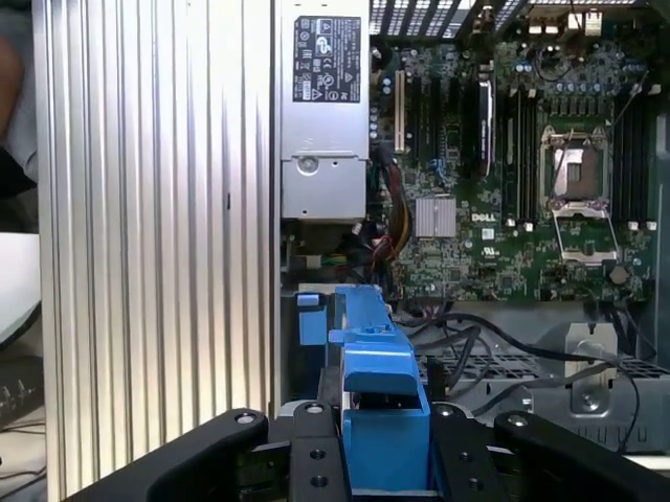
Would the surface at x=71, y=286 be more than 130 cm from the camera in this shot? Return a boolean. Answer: false
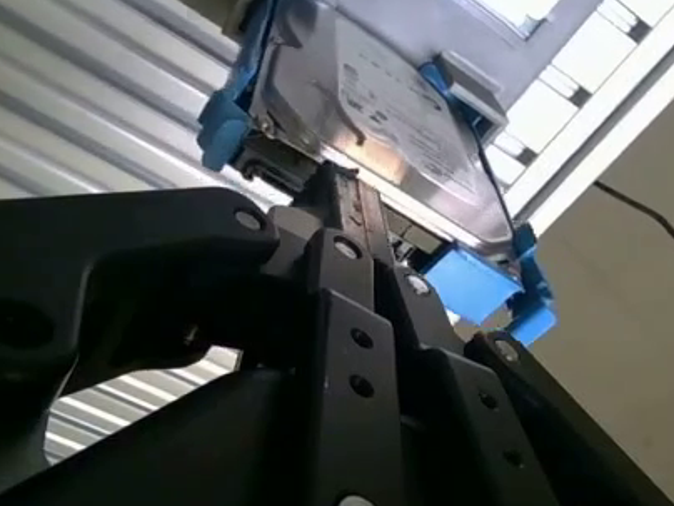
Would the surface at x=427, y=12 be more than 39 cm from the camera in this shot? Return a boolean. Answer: false
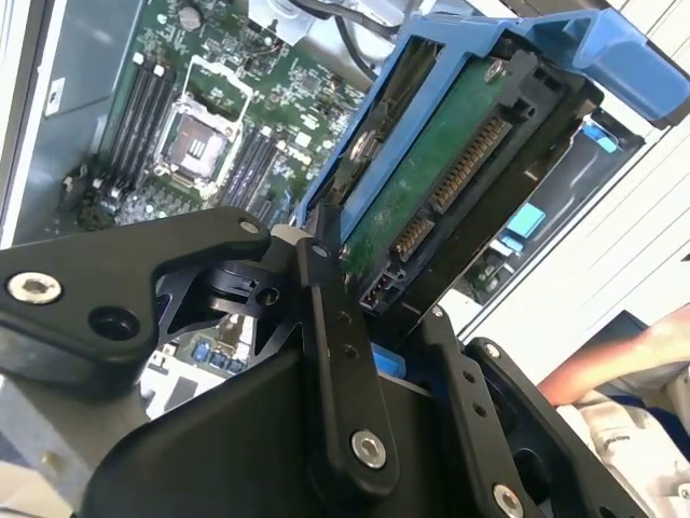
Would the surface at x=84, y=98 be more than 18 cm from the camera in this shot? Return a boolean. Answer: true
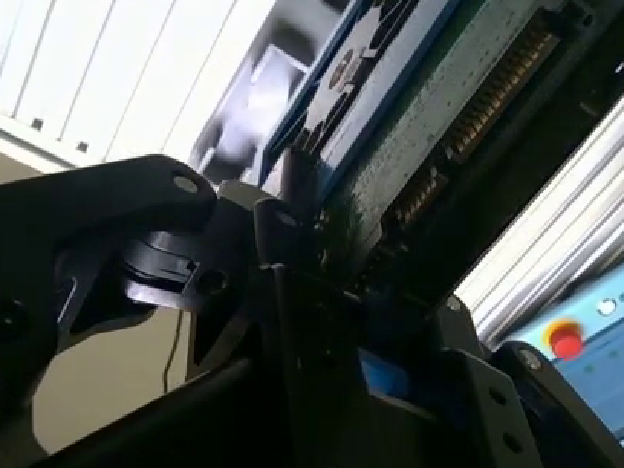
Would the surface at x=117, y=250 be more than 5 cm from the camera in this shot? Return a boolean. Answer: true
